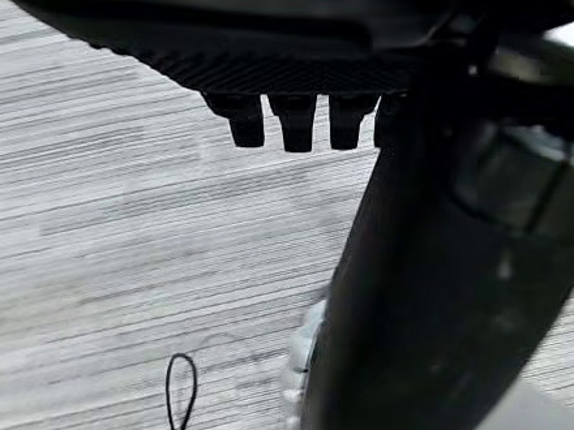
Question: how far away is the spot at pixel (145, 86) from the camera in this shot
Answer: 74.2 centimetres.

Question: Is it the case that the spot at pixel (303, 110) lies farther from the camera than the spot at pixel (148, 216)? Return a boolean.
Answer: False

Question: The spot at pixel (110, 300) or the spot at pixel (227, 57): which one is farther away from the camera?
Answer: The spot at pixel (110, 300).

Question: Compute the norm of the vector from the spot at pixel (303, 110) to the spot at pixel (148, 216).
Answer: 60.9 centimetres.

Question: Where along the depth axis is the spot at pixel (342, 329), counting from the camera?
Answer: 6.6 centimetres.

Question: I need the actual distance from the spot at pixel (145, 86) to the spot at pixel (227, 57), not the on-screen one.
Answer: 74.9 centimetres.

